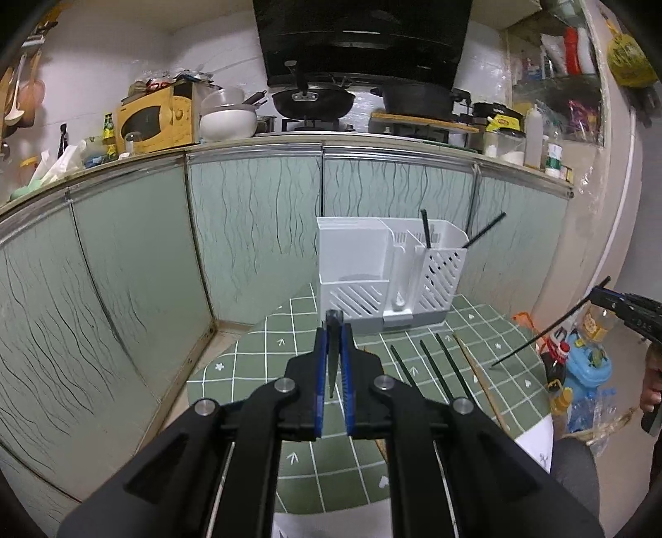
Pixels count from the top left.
Question: Out of the surface at column 133, row 257 and the surface at column 284, row 232, which is closer in?
Answer: the surface at column 133, row 257

Question: What's the depth to the surface at column 495, row 346? No need to be exact. Don't use digits.
Answer: sixteen inches

Question: I want the depth gap: how far behind the surface at column 516, row 336 is the surface at column 530, row 250? No need to be exact. Don't use digits.
Answer: eleven inches

Question: Based on this photo, what's the distance between the surface at column 530, row 250 and the surface at column 408, row 105? No need to be exact. Don't use digits.
Answer: twenty-six inches

Question: Which object, the surface at column 283, row 82 or the surface at column 408, row 105, has more distance to the camera?
Answer: the surface at column 283, row 82

Question: Not the pixel distance, the real one: how far is the surface at column 284, row 232 from the surface at column 516, row 336? No need to be exact. Don't use digits.
Answer: twenty-seven inches

Question: Compute the norm of the vector from the surface at column 283, row 82 to the surface at column 133, row 257. No need to be exact. Don't use digits.
Answer: forty inches

